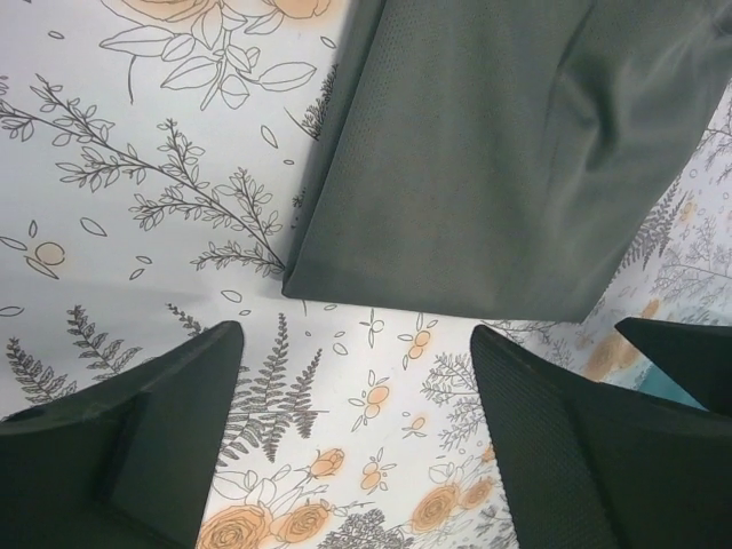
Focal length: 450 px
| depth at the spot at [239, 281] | 167 millimetres |
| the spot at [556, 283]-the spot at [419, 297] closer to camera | the spot at [419, 297] |
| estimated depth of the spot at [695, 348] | 271 millimetres |
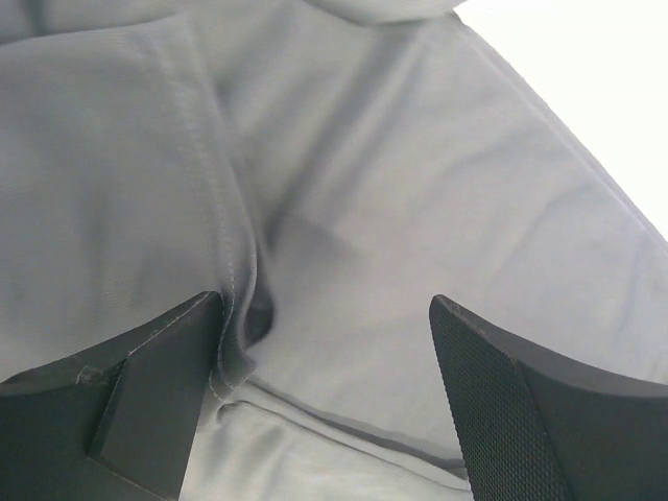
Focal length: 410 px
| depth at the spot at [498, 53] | 190 millimetres |
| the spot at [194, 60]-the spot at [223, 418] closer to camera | the spot at [194, 60] |
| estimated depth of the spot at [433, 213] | 202 millimetres |
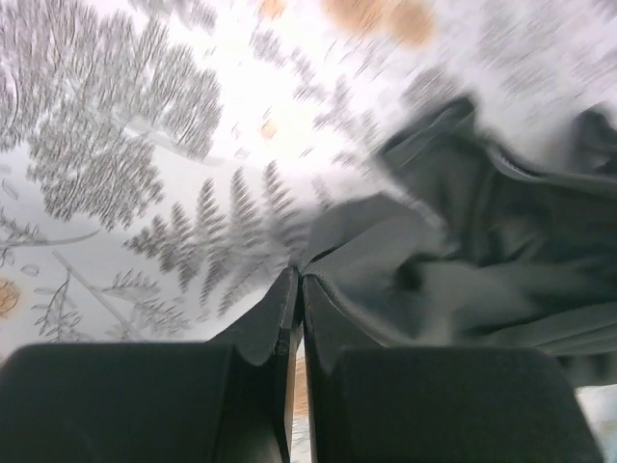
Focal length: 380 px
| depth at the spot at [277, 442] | 70 millimetres |
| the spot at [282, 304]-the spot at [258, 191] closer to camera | the spot at [282, 304] |
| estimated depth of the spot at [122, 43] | 184 millimetres |
